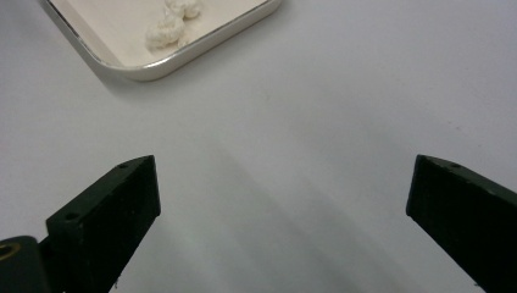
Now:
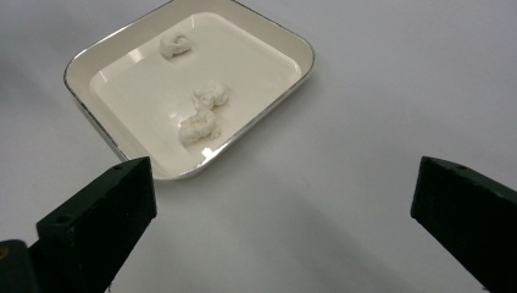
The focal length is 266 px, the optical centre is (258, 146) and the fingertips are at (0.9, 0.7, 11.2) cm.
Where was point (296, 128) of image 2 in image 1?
[264, 47]
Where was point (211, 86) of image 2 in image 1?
out of view
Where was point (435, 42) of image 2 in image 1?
out of view
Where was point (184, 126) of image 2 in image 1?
[151, 28]
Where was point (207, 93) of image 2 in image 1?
[179, 1]
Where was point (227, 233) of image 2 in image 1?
[183, 131]
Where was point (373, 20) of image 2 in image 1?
out of view
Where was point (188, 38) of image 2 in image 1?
out of view
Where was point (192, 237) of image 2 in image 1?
[148, 131]
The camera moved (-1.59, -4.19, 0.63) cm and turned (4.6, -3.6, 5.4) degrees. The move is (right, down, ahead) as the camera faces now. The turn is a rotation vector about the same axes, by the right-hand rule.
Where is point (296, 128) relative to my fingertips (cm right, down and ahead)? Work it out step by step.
Match in image 1: (264, 47)
Lens distortion: small
With the camera's turn undone = (264, 47) rotated by (-4.6, 3.6, -5.4) degrees = (272, 70)
Shift in y = 70 − 128 = -58 px
Pixels from centre = 70 − 146 = -76 px
Depth = (focal length × move down − pixels from centre × move ahead) ÷ shift = (266 × (-4.19) − (-76) × 0.63) ÷ (-58) = (-1114.54 − (-47.88)) ÷ (-58) = -1066.66 ÷ (-58) = 18.4 cm
Right of the camera = (x − centre x) × depth ÷ focal length = (296 − 258) × 18.4 ÷ 266 = 2.6 cm
Down from the camera = (y − centre y) × depth ÷ focal length = (128 − 146) × 18.4 ÷ 266 = -1.2 cm
Offset = (right, down, depth) − fingertips = (2.6, -1.2, 18.4) − (0.9, 0.7, 11.2) = (1.7, -1.9, 7.2) cm
Would closing now pinch that exact spot? no
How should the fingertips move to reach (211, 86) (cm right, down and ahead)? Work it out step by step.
Match in image 1: out of view, so can't triangulate
Depth by eye ≈ 18.6 cm
Right of the camera = (x − centre x) × depth ÷ focal length = (211 − 258) × 18.6 ÷ 266 = -3.3 cm
Down from the camera = (y − centre y) × depth ÷ focal length = (86 − 146) × 18.6 ÷ 266 = -4.2 cm
Offset = (right, down, depth) − fingertips = (-3.3, -4.2, 18.6) − (0.9, 0.7, 11.2) = (-4.2, -4.9, 7.4) cm
Would closing now pinch that exact spot? no
